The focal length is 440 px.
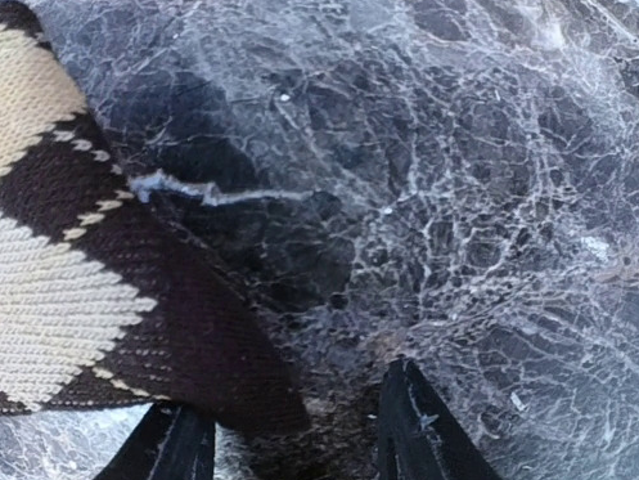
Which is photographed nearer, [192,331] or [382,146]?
[192,331]

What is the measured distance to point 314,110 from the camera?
0.303 ft

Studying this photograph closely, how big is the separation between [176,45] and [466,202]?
0.07 m

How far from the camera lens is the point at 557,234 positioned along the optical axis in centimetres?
9.1

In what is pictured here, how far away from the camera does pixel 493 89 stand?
0.09m

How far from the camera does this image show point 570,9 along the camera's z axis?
3.49 inches

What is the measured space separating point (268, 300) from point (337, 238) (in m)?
0.02

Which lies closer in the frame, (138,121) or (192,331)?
(192,331)

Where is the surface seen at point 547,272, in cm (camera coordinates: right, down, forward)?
(5.2, 0.7, 9.1)

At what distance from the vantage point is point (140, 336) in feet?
0.20

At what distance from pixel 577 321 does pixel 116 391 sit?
0.10 m

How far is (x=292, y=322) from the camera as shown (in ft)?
0.31

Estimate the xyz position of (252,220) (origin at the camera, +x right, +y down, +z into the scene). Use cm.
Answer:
(-1.4, -0.4, 9.4)

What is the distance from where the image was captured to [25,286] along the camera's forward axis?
0.06 metres

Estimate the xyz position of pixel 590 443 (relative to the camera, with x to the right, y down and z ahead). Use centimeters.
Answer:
(7.1, 5.3, 9.2)

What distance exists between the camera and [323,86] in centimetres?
9.2

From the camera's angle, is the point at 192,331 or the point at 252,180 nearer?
the point at 192,331

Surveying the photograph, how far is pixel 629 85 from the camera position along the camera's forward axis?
89 millimetres

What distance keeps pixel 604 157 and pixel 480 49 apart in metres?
0.04

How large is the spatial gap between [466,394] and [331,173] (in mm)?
58

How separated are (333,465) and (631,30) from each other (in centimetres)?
13.4
